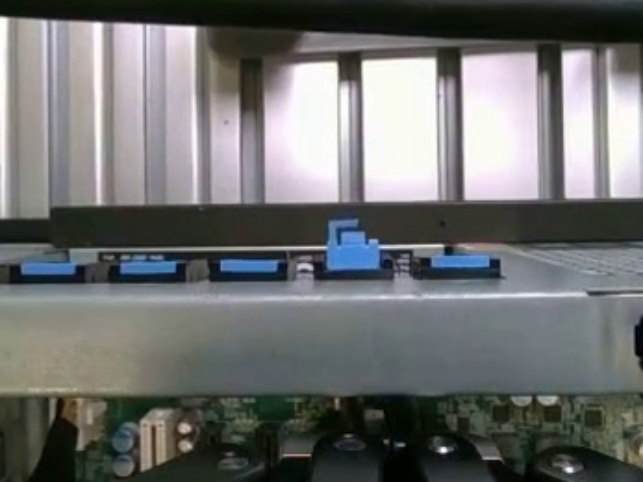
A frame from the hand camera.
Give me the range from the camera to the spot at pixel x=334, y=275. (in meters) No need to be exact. Approximately 0.14 meters
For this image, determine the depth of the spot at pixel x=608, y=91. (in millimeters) Approximately 285 millimeters
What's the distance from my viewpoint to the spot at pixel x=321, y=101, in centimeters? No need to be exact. Approximately 29 centimeters
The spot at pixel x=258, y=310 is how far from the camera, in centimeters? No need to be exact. Approximately 12 centimeters
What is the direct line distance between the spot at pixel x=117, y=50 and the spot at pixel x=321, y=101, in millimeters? Approximately 85 millimeters
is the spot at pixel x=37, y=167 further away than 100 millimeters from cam Yes
